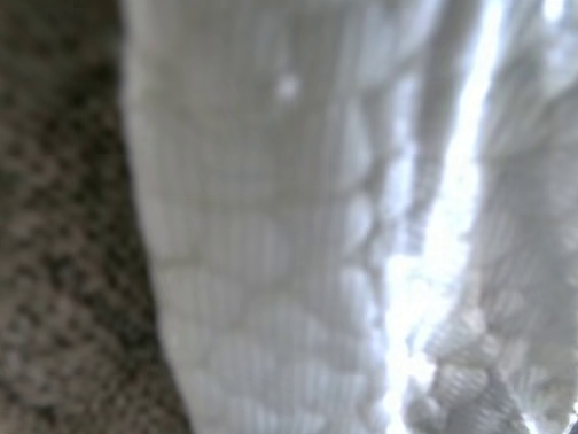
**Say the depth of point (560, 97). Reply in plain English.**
Relative to the camera, point (560, 97) sits at a depth of 63 mm.

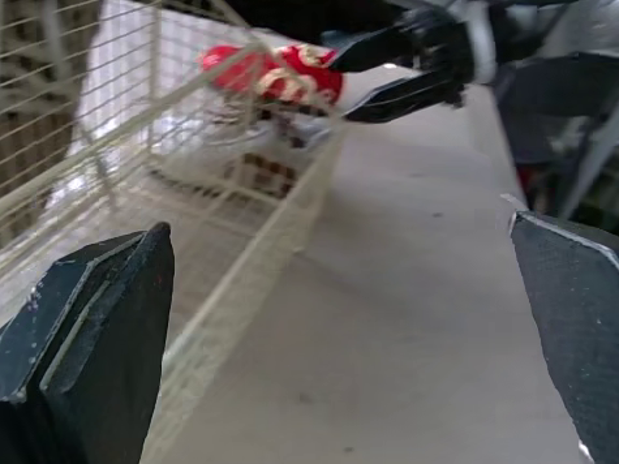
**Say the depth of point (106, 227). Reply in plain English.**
Relative to the camera, point (106, 227) sits at a depth of 355 mm.

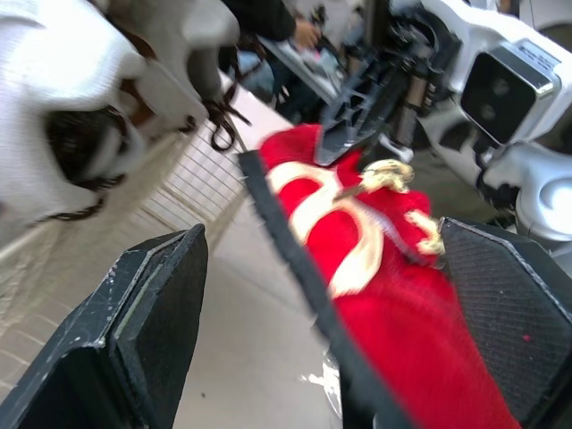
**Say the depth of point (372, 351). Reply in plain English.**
Relative to the camera, point (372, 351) sits at a depth of 112 mm.

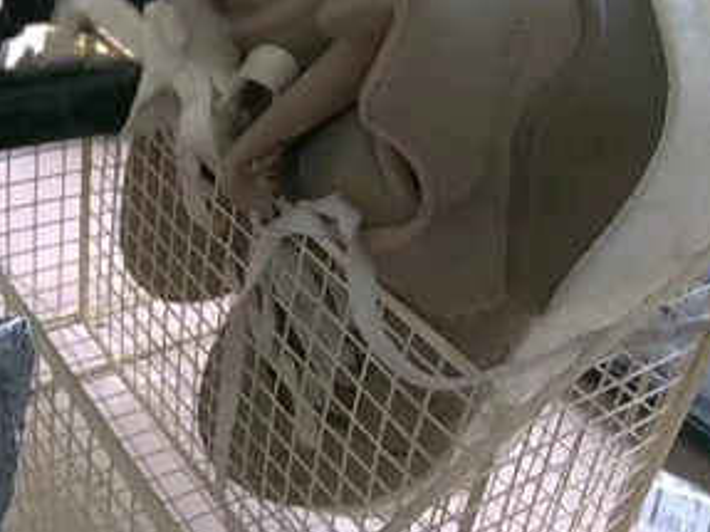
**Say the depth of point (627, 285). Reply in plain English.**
Relative to the camera, point (627, 285) sits at a depth of 235 mm.

